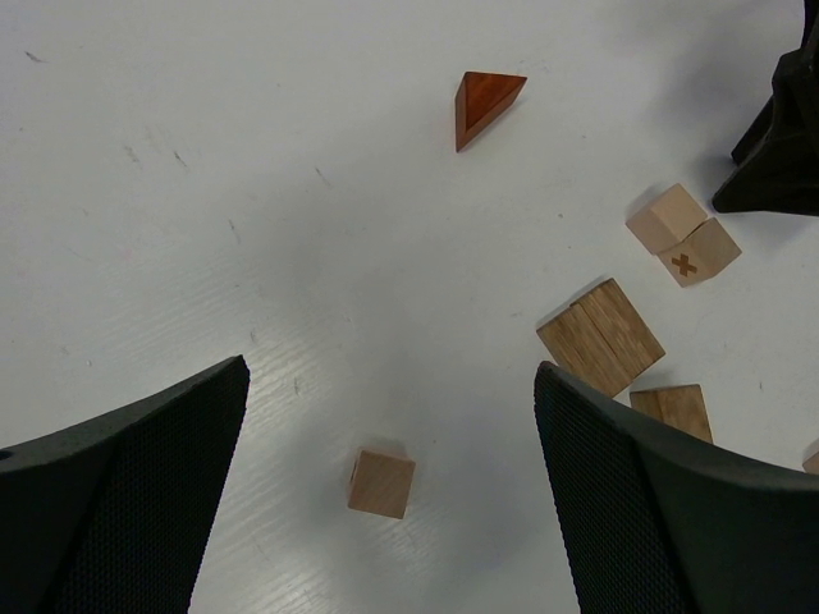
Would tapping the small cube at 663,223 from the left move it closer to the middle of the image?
no

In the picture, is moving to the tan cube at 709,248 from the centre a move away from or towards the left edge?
away from

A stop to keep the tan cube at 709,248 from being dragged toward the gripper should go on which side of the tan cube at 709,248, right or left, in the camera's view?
left

